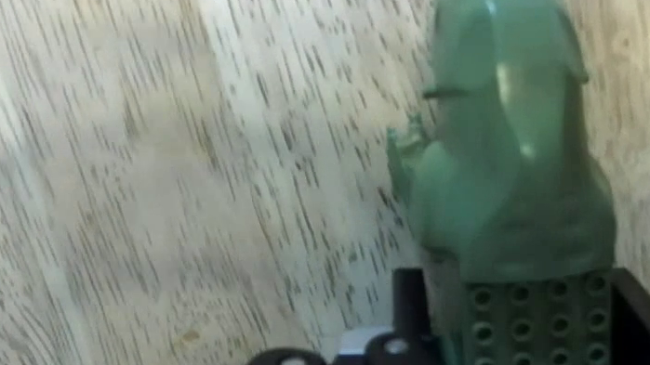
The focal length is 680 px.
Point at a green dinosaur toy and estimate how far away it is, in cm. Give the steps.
Pixel: (499, 183)
Opposite edges: (408, 220), (606, 181)
Apparent size = √((606 - 408)² + (220 - 181)²) = 202 px
Real size ≈ 4.1 cm
Distance = focal length · real size / apparent size = 680 · 4.1 / 202 = 13.8 cm
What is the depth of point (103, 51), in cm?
17.3
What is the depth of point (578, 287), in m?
0.137
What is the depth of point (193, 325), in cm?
18.8
